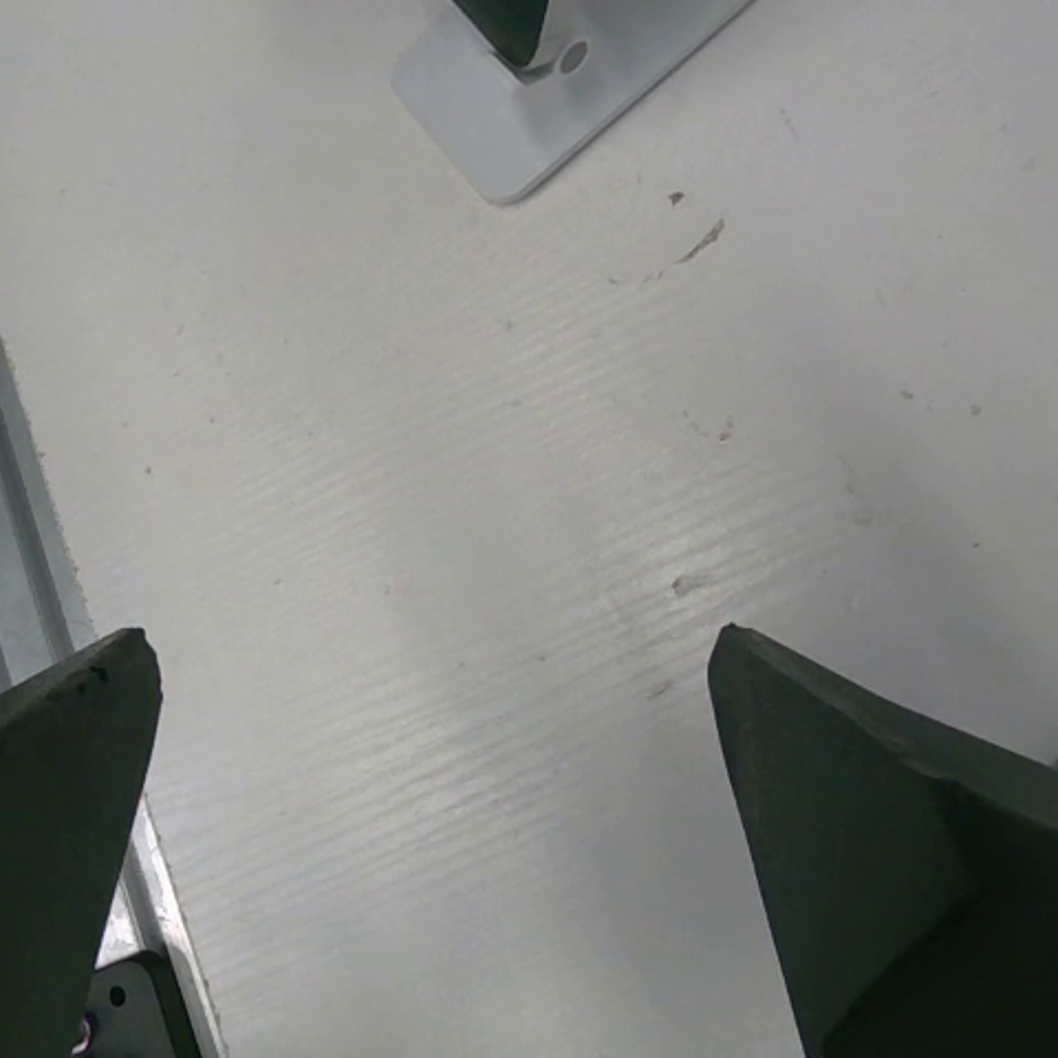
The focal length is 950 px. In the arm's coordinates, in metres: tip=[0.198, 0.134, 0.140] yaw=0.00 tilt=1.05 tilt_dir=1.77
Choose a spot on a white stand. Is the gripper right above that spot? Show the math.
White stand: at (510, 122)
Where the gripper would land: (592, 660)
Offset right in the image ≈ -0.022 m
Offset up in the image ≈ 0.169 m
Image right, in the arm's axes = (cos(yaw), sin(yaw)) = (cos(0.00), sin(0.00)) = (1.000, 0.000)
Image up, in the arm's axes = (-sin(yaw), cos(yaw)) = (0.000, 1.000)
Move = offset right * image right + offset up * image up = -0.022 * (1.000, 0.000) + 0.169 * (0.000, 1.000) = (-0.022, 0.169) m
Target = tip + move = (0.198, 0.134) + (-0.022, 0.169) = (0.176, 0.303) m
Distance to move = sqrt((-0.022)^2 + 0.169^2) = 0.170 m
Lined up (within 0.02 m)? 0.170 >= 0.02, so no
